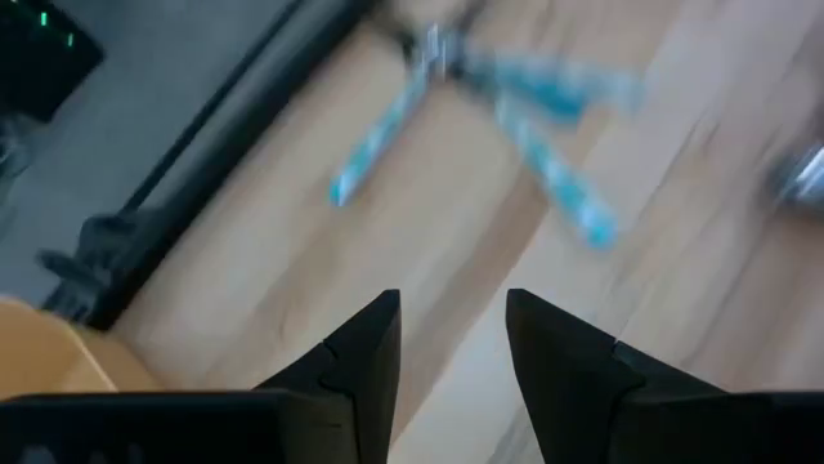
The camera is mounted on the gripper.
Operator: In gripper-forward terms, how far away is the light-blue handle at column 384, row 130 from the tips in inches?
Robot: The approach depth from the fingertips to the light-blue handle at column 384, row 130 is about 8 inches.
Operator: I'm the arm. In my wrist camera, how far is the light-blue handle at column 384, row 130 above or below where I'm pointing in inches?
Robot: In end-effector coordinates, the vertical delta from the gripper's pointing axis to the light-blue handle at column 384, row 130 is 1 inch up.
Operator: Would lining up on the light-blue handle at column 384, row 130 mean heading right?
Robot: no
